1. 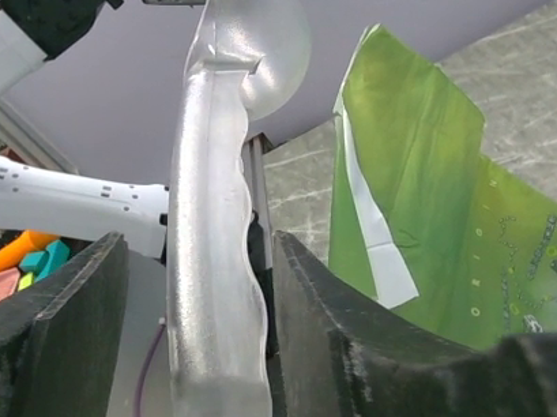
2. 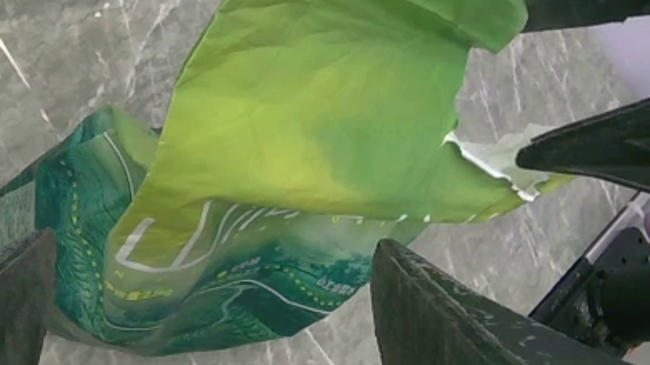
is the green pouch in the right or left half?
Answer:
left
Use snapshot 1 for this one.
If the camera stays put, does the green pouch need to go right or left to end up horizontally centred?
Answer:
left
